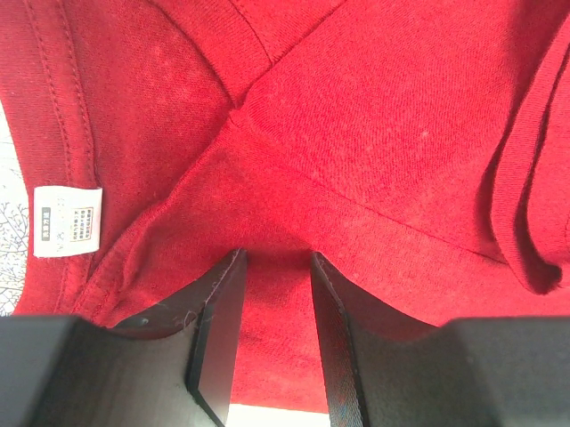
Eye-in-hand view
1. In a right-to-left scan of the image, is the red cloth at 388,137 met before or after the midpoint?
before
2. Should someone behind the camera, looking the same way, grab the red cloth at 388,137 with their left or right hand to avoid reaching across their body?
right
